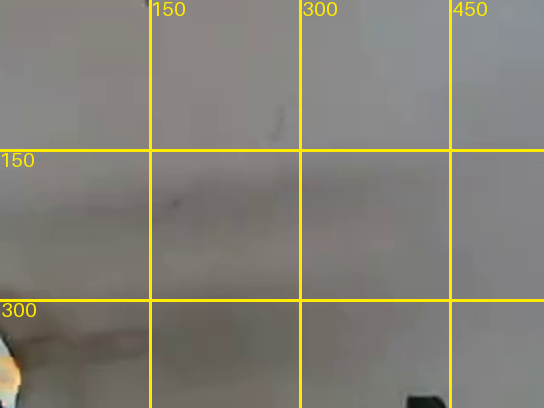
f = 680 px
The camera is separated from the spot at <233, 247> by 38.2 centimeters.
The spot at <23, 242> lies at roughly 40.3 centimeters from the camera.
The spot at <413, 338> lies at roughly 37.3 centimeters from the camera.
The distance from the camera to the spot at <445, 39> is 34.6 centimeters.
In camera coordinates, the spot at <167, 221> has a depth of 38.6 centimeters.
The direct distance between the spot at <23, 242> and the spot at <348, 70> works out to 21.6 centimeters.
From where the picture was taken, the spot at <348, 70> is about 35.6 centimeters away.
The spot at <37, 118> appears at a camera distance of 38.9 centimeters.
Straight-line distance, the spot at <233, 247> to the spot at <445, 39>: 15.9 centimeters.
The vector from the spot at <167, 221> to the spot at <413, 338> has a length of 15.0 centimeters.
